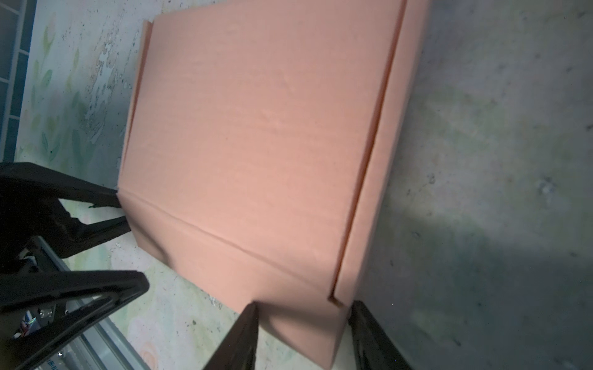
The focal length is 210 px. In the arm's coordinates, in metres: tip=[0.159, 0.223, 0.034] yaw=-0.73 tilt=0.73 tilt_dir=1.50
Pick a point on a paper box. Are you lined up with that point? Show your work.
Paper box: pixel (270, 93)
Going straight down, the gripper lands at: (299, 313)
Error right in the picture ≈ -0.001 m
Error up in the picture ≈ 0.086 m
Picture right, in the arm's axes = (cos(yaw), sin(yaw)) = (cos(-0.73), sin(-0.73)) = (0.745, -0.667)
Picture up, in the arm's axes = (-sin(yaw), cos(yaw)) = (0.667, 0.745)
Move = error right * picture right + error up * picture up = -0.001 * (0.745, -0.667) + 0.086 * (0.667, 0.745) = (0.057, 0.065) m
Goal = tip + move = (0.159, 0.223) + (0.057, 0.065) = (0.216, 0.288) m
Length of the move = sqrt(0.057^2 + 0.065^2) = 0.086 m
Lined up (within 0.02 m)? 0.086 >= 0.02, so no
